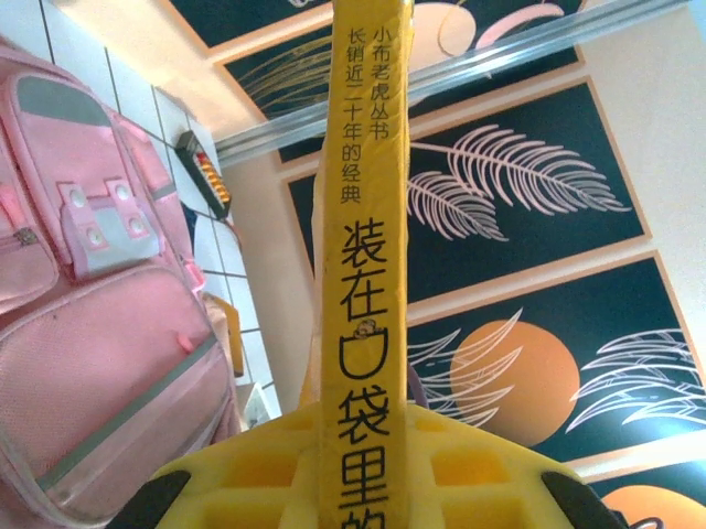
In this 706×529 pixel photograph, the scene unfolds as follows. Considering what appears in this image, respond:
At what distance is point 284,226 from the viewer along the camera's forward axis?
892 millimetres

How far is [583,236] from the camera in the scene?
31.02 inches

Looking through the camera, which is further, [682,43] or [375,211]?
[682,43]

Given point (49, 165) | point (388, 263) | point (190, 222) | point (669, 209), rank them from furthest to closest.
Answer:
1. point (669, 209)
2. point (190, 222)
3. point (49, 165)
4. point (388, 263)

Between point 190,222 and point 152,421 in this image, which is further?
point 190,222

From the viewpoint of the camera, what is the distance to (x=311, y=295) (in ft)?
2.857

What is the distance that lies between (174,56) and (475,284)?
2.052 ft

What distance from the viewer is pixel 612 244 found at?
778 mm

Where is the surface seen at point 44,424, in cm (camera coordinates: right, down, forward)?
(-18.5, 9.5, 26.0)

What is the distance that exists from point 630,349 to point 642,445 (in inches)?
6.51

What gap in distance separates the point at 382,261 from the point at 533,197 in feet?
2.727

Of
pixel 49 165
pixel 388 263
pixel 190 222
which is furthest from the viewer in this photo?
pixel 190 222

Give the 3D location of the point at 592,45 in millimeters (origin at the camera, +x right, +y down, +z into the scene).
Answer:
(454, -416, 810)

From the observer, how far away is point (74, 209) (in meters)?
0.349

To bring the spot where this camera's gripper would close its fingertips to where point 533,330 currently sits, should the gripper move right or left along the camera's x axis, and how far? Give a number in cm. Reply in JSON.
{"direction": "right", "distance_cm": 33.1}

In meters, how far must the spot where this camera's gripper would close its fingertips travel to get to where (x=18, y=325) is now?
0.267

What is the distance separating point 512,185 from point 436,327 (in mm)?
305

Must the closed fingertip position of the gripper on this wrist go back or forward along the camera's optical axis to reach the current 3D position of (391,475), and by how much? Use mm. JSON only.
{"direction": "back", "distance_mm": 39}

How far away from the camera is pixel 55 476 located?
10.08 inches

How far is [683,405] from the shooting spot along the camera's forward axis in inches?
29.19

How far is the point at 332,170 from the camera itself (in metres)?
0.064

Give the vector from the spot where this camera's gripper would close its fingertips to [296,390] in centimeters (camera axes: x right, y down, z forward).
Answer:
(-10.8, 20.8, 75.8)

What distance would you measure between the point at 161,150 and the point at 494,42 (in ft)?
2.053

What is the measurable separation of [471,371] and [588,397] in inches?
8.06

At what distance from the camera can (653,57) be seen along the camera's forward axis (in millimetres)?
791

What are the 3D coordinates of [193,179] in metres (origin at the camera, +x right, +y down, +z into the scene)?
(-0.256, -0.143, 0.709)
